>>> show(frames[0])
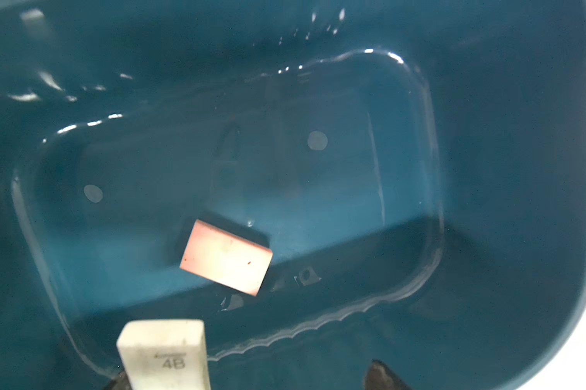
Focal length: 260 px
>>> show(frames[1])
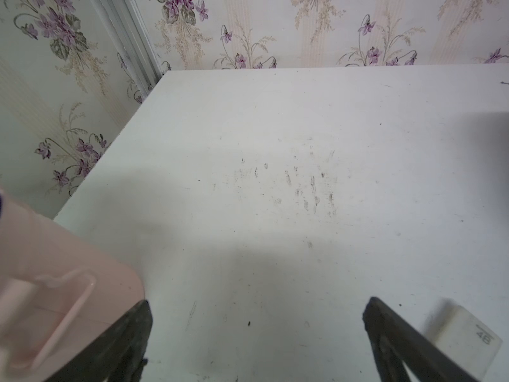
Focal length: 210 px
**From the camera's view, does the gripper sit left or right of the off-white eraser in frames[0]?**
right

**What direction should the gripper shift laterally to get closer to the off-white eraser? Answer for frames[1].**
right

